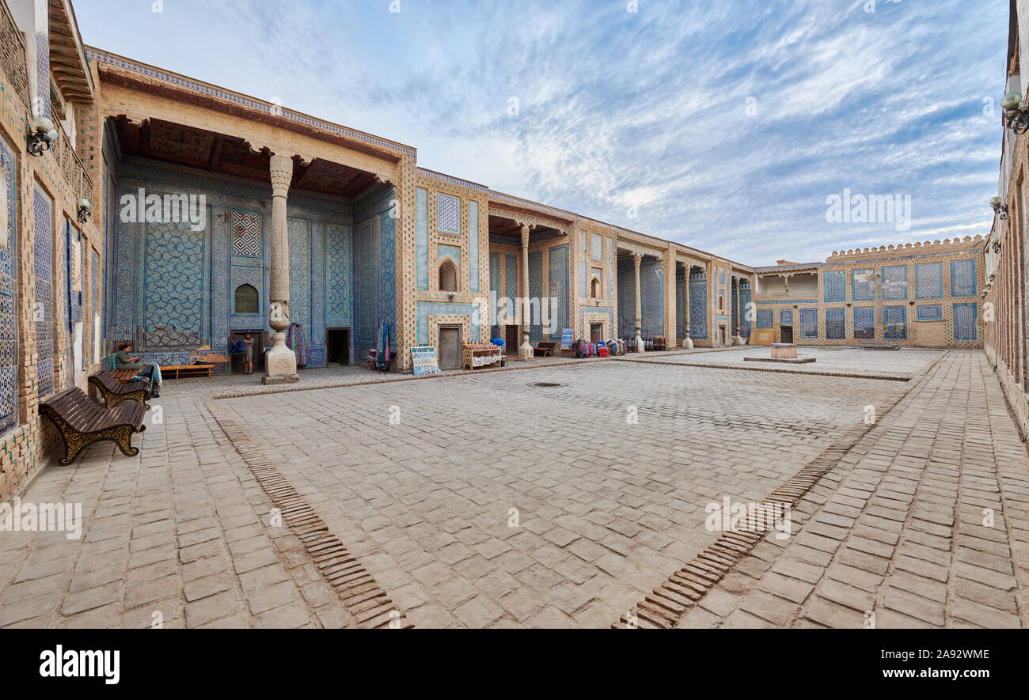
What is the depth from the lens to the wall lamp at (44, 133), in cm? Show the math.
Edge pixels: (39, 116), (39, 156)
Actual span across the view ≈ 39.7 cm
Span in pixels = 156 - 116 = 40 px
Focal length ≈ 440 px
Distance = focal length * actual span / span in pixels = 440 * 39.7 / 40 = 436.7 cm
